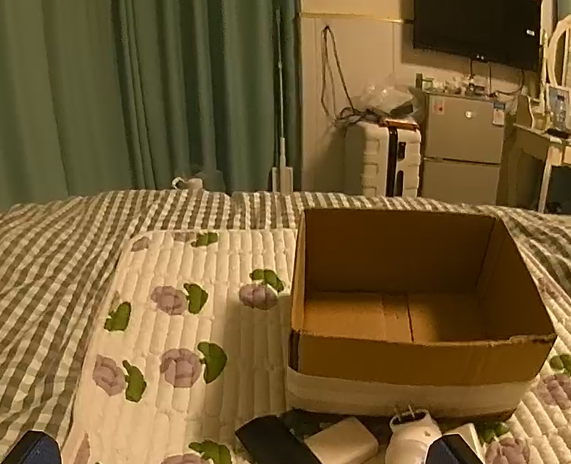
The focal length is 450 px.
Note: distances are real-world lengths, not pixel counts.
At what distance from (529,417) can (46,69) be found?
1.673m

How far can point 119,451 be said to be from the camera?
0.922ft

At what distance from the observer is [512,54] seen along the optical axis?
6.699 ft

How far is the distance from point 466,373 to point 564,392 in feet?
0.494

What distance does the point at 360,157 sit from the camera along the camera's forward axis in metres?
1.955

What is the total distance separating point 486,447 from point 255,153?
7.140 feet

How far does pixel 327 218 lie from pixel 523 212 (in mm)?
448

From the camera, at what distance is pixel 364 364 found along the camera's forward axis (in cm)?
31.6

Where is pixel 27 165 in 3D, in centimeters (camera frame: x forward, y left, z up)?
(128.0, 82.4, 24.9)

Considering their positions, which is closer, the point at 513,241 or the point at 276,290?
the point at 513,241

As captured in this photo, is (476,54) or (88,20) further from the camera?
(476,54)

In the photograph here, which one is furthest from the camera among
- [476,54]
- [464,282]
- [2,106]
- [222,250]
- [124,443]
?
[476,54]

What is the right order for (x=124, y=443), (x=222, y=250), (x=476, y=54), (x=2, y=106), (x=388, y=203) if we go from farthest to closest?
(x=476, y=54) → (x=2, y=106) → (x=388, y=203) → (x=222, y=250) → (x=124, y=443)

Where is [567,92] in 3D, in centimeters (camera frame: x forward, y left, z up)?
(195.1, -148.5, 79.8)

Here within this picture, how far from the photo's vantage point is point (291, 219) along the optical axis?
670 mm

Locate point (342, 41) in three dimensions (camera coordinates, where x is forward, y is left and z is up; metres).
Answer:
(2.133, -0.303, 0.983)

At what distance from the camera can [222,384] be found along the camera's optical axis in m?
0.389

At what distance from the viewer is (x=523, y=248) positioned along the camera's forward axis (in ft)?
1.861

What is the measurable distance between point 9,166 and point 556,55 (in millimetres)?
2594

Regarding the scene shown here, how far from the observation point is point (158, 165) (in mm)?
2387

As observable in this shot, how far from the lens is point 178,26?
214.5 centimetres

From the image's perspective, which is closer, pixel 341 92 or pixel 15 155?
pixel 15 155

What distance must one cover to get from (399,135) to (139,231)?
150.8 cm
